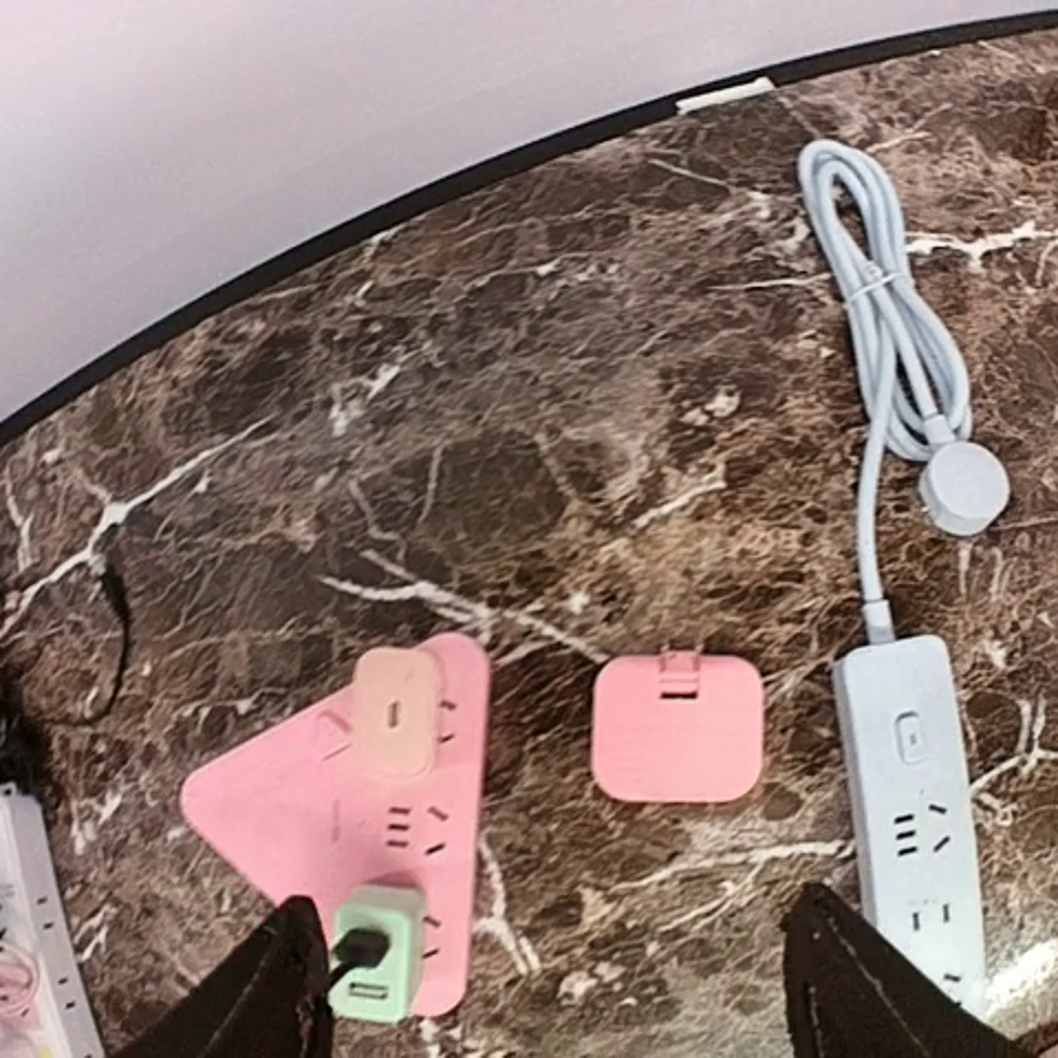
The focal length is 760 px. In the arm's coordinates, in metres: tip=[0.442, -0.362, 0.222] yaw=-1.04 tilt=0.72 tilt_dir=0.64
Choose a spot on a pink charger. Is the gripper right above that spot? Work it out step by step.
Pink charger: pixel (679, 717)
Where the gripper would land: (604, 818)
Gap right in the picture ~ 0.030 m
Gap up in the picture ~ 0.039 m
Picture right, in the arm's axes = (cos(yaw), sin(yaw)) = (cos(-1.04), sin(-1.04)) = (0.506, -0.862)
Picture up, in the arm's axes = (-sin(yaw), cos(yaw)) = (0.862, 0.506)
Move = gap right * picture right + gap up * picture up = 0.030 * (0.506, -0.862) + 0.039 * (0.862, 0.506) = (0.049, -0.006) m
Goal = tip + move = (0.442, -0.362) + (0.049, -0.006) = (0.491, -0.368) m
Length of the move = sqrt(0.049**2 + (-0.006)**2) = 0.049 m
Lined up (within 0.02 m)? 0.049 >= 0.02, so no
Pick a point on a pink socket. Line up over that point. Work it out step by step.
Pink socket: pixel (355, 794)
Where the gripper would land: (604, 818)
Gap right in the picture ~ -0.090 m
Gap up in the picture ~ 0.010 m
Picture right, in the arm's axes = (cos(yaw), sin(yaw)) = (cos(-1.04), sin(-1.04)) = (0.506, -0.862)
Picture up, in the arm's axes = (-sin(yaw), cos(yaw)) = (0.862, 0.506)
Move = gap right * picture right + gap up * picture up = -0.090 * (0.506, -0.862) + 0.010 * (0.862, 0.506) = (-0.037, 0.083) m
Goal = tip + move = (0.442, -0.362) + (-0.037, 0.083) = (0.405, -0.279) m
Length of the move = sqrt((-0.037)**2 + 0.083**2) = 0.091 m
Lined up before the move (within 0.02 m)? 0.091 >= 0.02, so no
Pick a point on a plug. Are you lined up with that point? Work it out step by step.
Plug: pixel (964, 486)
Where the gripper would land: (604, 818)
Gap right in the picture ~ 0.150 m
Gap up in the picture ~ 0.119 m
Picture right, in the arm's axes = (cos(yaw), sin(yaw)) = (cos(-1.04), sin(-1.04)) = (0.506, -0.862)
Picture up, in the arm's axes = (-sin(yaw), cos(yaw)) = (0.862, 0.506)
Move = gap right * picture right + gap up * picture up = 0.150 * (0.506, -0.862) + 0.119 * (0.862, 0.506) = (0.178, -0.069) m
Goal = tip + move = (0.442, -0.362) + (0.178, -0.069) = (0.620, -0.431) m
Length of the move = sqrt(0.178**2 + (-0.069)**2) = 0.191 m
Lined up (within 0.02 m)? 0.191 >= 0.02, so no
